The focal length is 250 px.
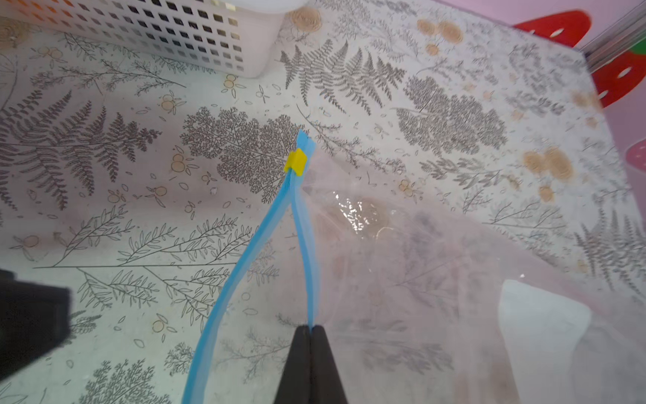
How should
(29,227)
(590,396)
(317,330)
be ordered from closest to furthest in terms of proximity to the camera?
(317,330) < (29,227) < (590,396)

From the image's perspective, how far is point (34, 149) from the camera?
186 mm

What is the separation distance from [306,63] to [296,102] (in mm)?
53

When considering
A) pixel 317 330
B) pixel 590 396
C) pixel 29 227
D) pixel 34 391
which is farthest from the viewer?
pixel 590 396

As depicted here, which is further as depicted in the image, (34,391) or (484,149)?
(484,149)

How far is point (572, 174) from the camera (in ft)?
1.109

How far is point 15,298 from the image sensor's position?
0.207ft

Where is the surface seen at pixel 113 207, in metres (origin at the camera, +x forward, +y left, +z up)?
(0.189, 0.166, -0.004)

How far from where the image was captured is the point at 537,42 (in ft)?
1.370

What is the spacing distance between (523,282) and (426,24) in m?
0.331

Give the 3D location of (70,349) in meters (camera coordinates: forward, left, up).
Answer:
(0.158, 0.168, -0.091)

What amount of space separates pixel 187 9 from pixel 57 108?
0.140 metres

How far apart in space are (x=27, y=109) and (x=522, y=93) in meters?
0.557

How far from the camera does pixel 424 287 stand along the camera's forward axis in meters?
0.237

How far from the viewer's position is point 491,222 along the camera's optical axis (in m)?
0.280

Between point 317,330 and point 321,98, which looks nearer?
point 317,330

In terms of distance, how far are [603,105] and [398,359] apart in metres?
0.572

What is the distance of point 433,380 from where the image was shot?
8.39 inches

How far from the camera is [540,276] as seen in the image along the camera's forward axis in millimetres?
274

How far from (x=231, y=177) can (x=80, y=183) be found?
0.376 ft

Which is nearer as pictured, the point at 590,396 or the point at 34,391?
the point at 34,391

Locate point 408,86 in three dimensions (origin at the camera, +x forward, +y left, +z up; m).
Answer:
(0.313, -0.104, 0.133)

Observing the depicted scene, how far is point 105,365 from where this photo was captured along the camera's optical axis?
160 mm
